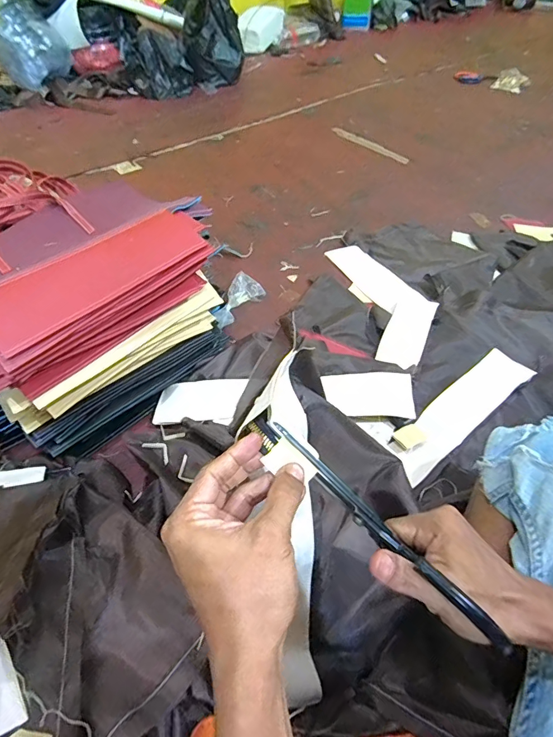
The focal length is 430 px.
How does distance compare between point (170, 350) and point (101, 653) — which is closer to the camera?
point (101, 653)

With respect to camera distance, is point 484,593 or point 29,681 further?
point 29,681

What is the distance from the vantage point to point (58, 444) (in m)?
0.62

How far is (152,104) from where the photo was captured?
1.72 metres

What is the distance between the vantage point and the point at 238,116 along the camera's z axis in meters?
1.78

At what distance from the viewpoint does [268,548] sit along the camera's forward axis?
0.24 m

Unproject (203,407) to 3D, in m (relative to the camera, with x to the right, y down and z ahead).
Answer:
(-0.161, 0.086, 0.955)

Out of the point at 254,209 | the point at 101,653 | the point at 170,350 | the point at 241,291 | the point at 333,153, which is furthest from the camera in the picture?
the point at 333,153

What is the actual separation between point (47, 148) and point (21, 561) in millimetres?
1530

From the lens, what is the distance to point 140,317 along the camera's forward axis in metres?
0.62

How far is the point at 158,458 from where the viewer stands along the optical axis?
0.63 metres

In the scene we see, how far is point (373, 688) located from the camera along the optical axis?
0.44m

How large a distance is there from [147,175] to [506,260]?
1.05 m

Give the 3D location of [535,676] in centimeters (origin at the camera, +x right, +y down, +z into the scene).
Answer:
(20.7, 24.7, 34.9)

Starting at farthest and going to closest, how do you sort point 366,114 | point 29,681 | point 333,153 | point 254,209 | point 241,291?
point 366,114, point 333,153, point 254,209, point 241,291, point 29,681

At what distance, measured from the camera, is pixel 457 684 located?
1.311 ft

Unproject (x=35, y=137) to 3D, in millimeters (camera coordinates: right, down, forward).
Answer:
(-862, -828, 1544)

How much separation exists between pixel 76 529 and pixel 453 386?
1.946ft

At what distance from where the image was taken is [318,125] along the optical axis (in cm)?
163.5

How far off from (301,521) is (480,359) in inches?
19.54

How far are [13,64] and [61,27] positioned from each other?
270mm

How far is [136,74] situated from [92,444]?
1.88m

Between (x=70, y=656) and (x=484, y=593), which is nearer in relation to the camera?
(x=484, y=593)
